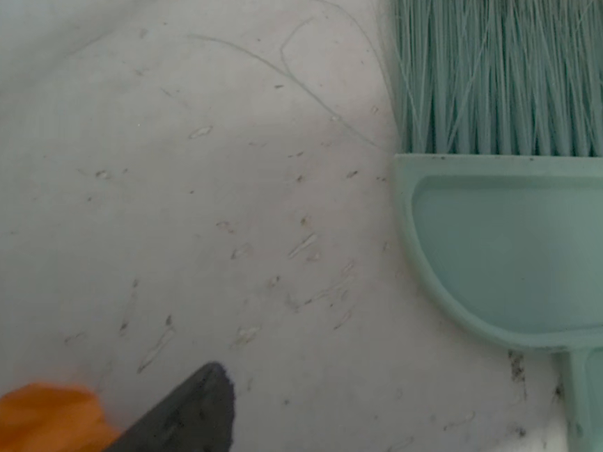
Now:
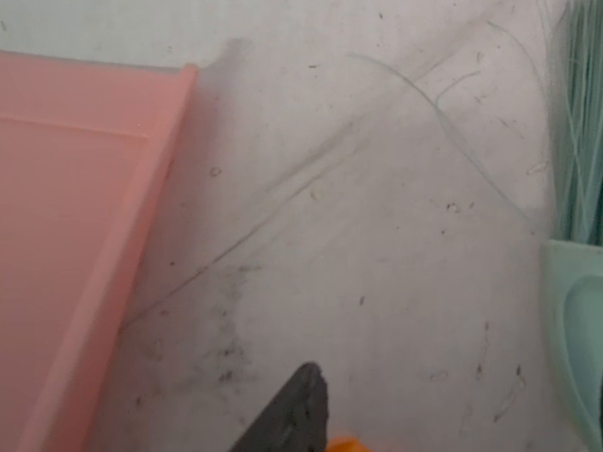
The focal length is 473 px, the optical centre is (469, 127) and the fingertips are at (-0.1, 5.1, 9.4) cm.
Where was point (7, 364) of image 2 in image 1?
out of view
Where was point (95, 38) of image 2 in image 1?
out of view
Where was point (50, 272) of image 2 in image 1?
out of view
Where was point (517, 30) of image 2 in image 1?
[188, 8]
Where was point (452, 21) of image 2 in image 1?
[114, 0]
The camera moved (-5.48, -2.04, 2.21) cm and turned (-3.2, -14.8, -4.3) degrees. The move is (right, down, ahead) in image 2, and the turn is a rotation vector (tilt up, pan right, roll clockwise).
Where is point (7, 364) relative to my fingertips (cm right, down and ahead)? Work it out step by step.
Same point in image 1: out of view, so can't triangulate
Depth by eye ≈ 10.1 cm
Right of the camera ≈ -9.9 cm
Down from the camera ≈ 4.8 cm
Offset = (right, down, depth) − fingertips = (-9.9, 4.8, 10.1) − (-0.1, 5.1, 9.4) = (-9.8, -0.3, 0.7) cm
Between the fingers? no
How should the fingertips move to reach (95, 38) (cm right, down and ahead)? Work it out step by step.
Same point in image 1: out of view, so can't triangulate
Depth by eye ≈ 11.9 cm
Right of the camera = (x − centre x) × depth / focal length = (95 − 469) × 11.9 / 473 = -9.4 cm
Down from the camera = (y − centre y) × depth / focal length = (38 − 127) × 11.9 / 473 = -2.2 cm
Offset = (right, down, depth) − fingertips = (-9.4, -2.2, 11.9) − (-0.1, 5.1, 9.4) = (-9.3, -7.3, 2.5) cm
Between the fingers? no
